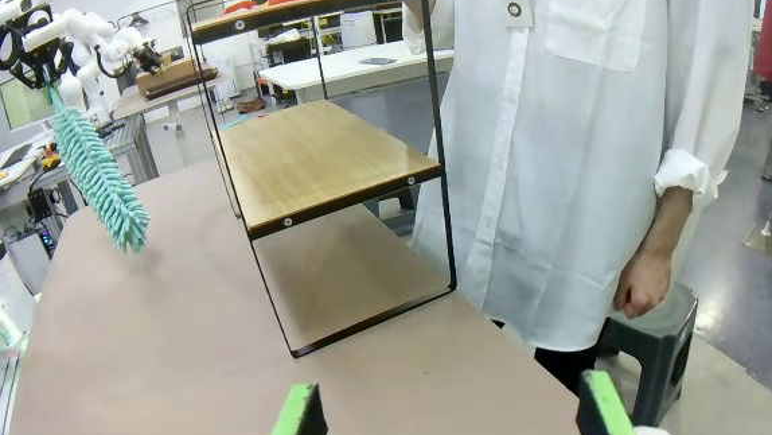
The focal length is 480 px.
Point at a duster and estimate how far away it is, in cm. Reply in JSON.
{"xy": [101, 178], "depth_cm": 62.4}
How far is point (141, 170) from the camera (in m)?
2.111
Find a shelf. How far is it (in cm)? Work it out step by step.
Location: (324, 158)
Edge pixels: (233, 183), (389, 134)
Span in the image = sqrt((389 - 233)^2 + (183 - 134)^2) = 164 px
Actual span: about 19.5 cm
Depth = focal length * actual span / span in the image = 480 * 19.5 / 164 = 57.1 cm
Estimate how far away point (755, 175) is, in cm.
246.8
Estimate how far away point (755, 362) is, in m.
1.349
